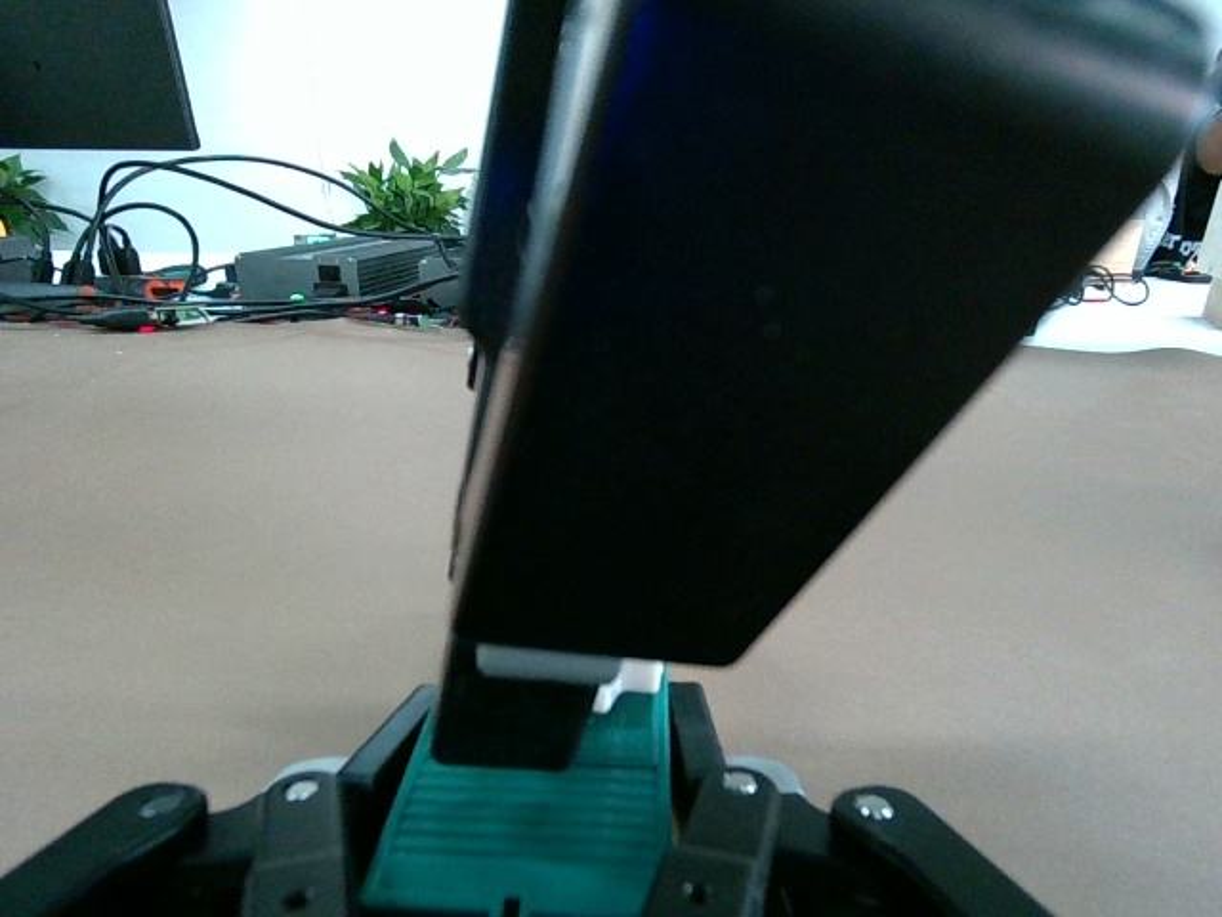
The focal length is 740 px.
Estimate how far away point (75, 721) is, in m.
0.176
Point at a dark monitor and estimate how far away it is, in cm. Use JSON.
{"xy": [90, 71], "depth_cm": 70.6}
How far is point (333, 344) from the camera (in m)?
0.567
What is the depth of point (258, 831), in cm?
10.9
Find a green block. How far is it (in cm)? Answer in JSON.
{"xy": [493, 841], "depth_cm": 10.9}
